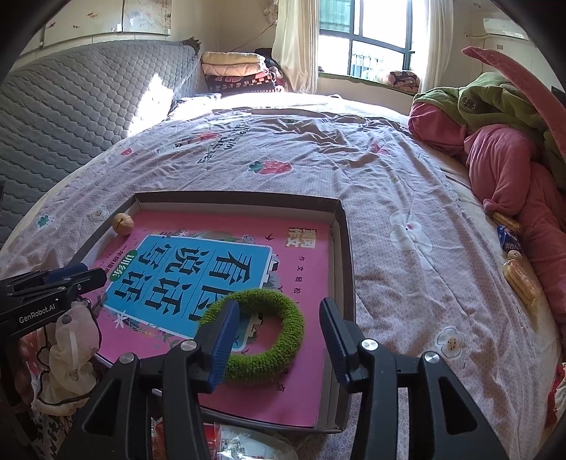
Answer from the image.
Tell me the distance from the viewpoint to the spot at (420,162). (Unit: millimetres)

The depth is 387 millimetres.

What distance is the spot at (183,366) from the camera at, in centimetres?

About 6.2 centimetres from the camera.

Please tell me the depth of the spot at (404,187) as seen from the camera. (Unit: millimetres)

Maybe 329 millimetres.

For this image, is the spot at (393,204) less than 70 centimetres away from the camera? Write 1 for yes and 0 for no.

1

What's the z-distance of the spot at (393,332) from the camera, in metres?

That's 0.152 metres.

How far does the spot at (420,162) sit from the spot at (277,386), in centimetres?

It's about 49.9 centimetres.

